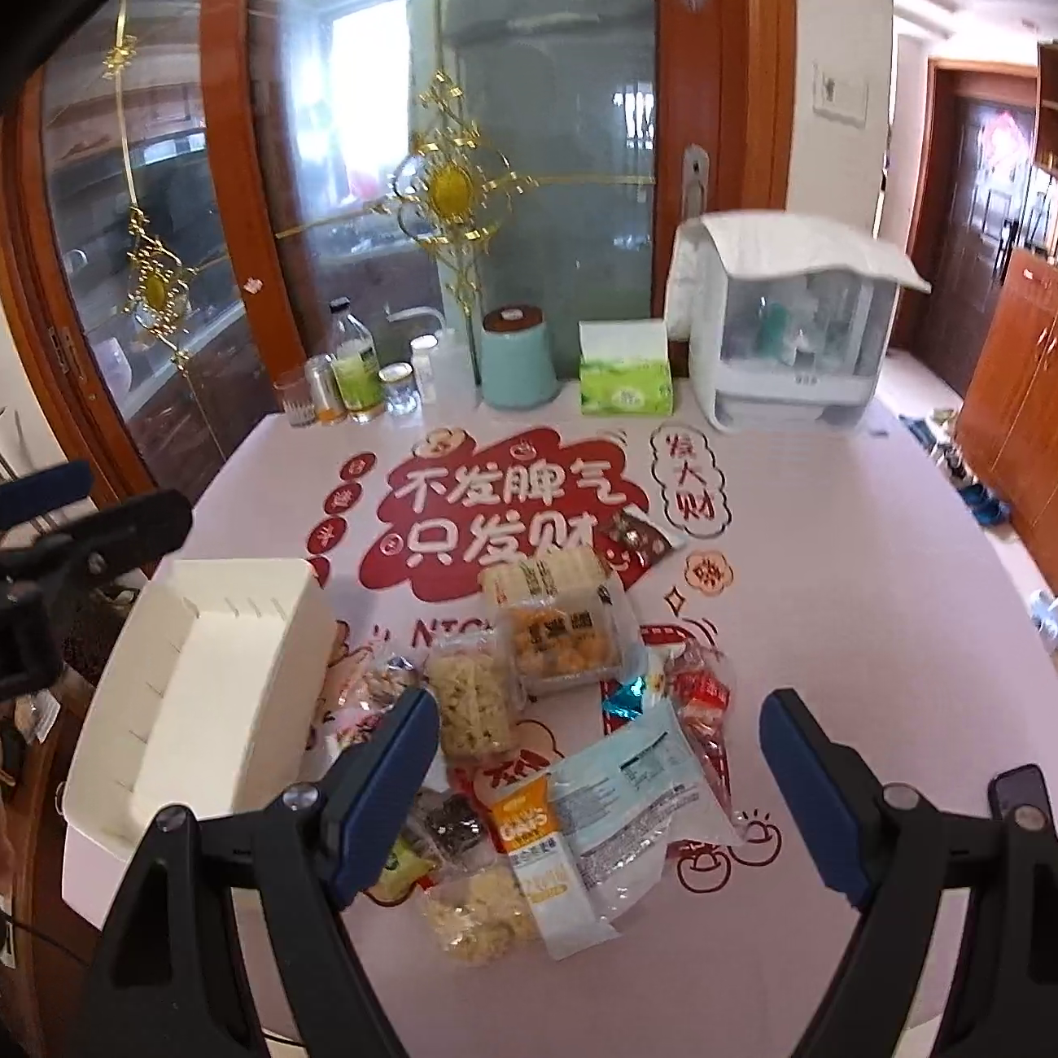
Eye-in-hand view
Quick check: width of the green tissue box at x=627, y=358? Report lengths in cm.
12.3 cm
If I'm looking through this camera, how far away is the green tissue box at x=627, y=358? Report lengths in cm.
66.1 cm
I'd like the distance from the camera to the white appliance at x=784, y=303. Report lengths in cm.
51.8 cm
